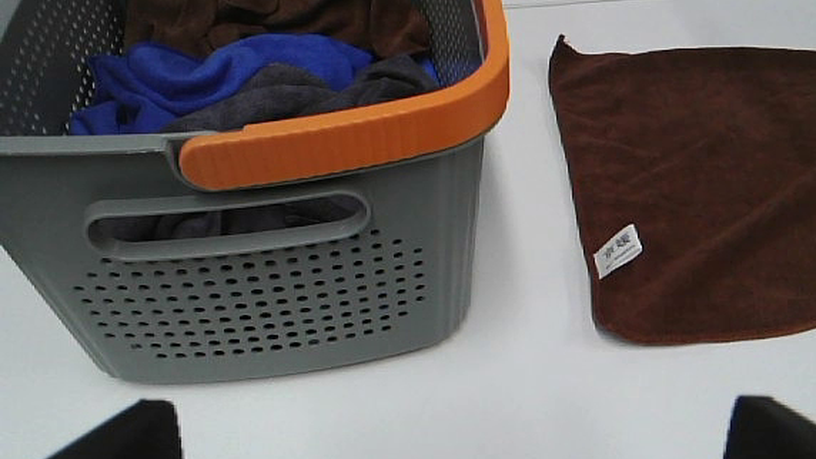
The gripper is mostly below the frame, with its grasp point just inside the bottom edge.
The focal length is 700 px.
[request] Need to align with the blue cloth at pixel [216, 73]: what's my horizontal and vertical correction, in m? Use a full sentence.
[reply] Aiming the tool tip at the blue cloth at pixel [216, 73] without moving forward requires 0.148 meters to the left and 0.025 meters up.
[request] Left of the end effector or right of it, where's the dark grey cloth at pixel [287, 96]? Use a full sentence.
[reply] To line up with the dark grey cloth at pixel [287, 96], the gripper must shift left.
